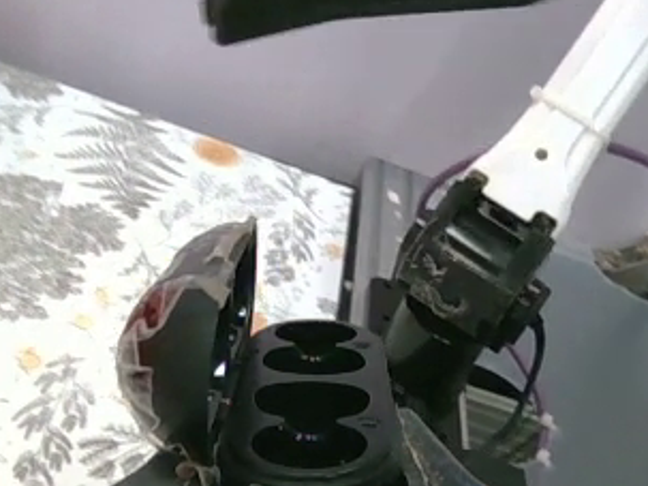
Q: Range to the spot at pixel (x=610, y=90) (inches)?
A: The depth is 18.6 in.
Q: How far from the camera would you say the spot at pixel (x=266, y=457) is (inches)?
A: It's about 4.3 in away.
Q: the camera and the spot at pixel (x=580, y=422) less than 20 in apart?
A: no
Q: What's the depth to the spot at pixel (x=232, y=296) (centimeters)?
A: Depth: 11.2 cm.
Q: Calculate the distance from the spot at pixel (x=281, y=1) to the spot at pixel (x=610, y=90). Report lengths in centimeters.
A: It's about 34.9 cm.
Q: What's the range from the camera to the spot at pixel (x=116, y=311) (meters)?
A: It's roughly 0.528 m from the lens.
